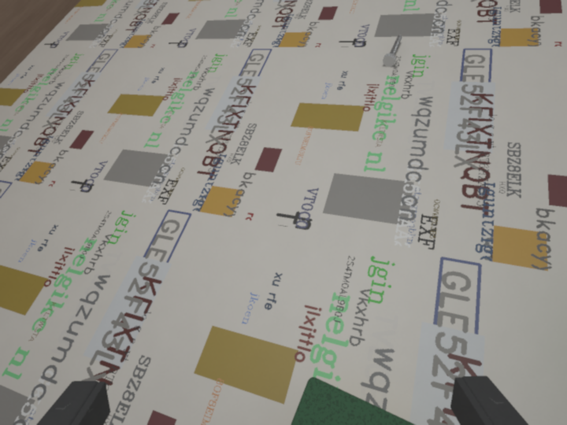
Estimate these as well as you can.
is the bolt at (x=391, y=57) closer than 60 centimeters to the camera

yes

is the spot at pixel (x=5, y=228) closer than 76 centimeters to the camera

yes

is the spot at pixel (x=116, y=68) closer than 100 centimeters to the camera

yes

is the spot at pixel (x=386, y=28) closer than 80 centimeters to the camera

yes

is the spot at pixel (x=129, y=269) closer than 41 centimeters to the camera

yes

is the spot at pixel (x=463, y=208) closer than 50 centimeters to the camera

yes

